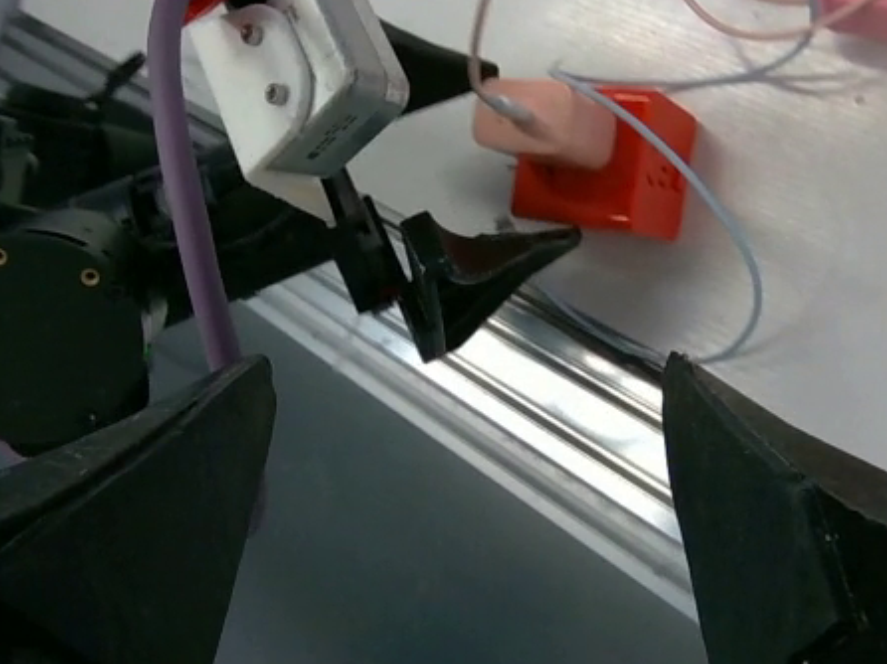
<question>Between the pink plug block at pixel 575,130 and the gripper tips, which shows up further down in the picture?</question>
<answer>the gripper tips</answer>
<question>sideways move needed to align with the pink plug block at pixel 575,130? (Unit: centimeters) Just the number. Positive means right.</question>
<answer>3.6</answer>
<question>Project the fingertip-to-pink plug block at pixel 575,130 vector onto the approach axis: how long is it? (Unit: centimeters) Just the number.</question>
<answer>14.9</answer>
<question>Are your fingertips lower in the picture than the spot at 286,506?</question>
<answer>no</answer>
